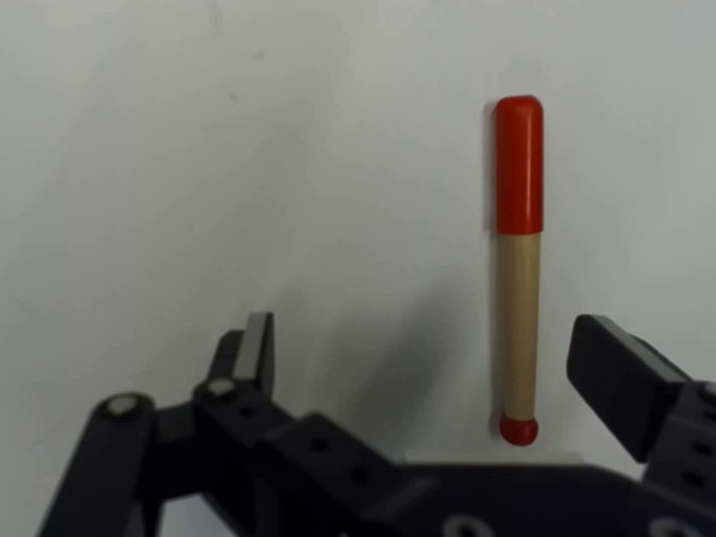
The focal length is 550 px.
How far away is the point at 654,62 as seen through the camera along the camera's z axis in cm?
21.4

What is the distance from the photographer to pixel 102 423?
0.327 feet

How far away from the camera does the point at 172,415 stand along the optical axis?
0.112 metres

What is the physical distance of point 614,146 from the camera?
21.6 cm

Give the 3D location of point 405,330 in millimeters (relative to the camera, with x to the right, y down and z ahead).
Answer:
(18, 24, 211)

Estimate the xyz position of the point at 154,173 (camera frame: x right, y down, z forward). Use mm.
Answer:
(-68, -32, 179)

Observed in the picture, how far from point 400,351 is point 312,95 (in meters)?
0.100

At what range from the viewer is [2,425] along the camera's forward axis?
0.182 meters

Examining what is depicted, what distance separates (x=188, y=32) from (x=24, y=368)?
0.126 metres

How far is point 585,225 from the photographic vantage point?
21.9 cm

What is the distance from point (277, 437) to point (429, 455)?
0.146 m

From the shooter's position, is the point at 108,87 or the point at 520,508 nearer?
the point at 520,508

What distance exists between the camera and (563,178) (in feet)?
0.702

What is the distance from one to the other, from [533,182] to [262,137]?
9.5cm

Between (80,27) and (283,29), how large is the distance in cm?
6.4

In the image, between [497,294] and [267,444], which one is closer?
[267,444]

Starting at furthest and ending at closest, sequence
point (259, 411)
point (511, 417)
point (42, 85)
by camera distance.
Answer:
1. point (511, 417)
2. point (42, 85)
3. point (259, 411)

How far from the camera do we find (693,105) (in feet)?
0.725

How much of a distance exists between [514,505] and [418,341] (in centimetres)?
12.4

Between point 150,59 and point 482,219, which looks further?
point 482,219

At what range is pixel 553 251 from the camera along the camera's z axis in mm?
219

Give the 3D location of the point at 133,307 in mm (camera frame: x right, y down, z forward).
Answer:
(-78, 14, 185)

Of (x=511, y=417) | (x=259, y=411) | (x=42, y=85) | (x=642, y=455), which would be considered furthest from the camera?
(x=511, y=417)
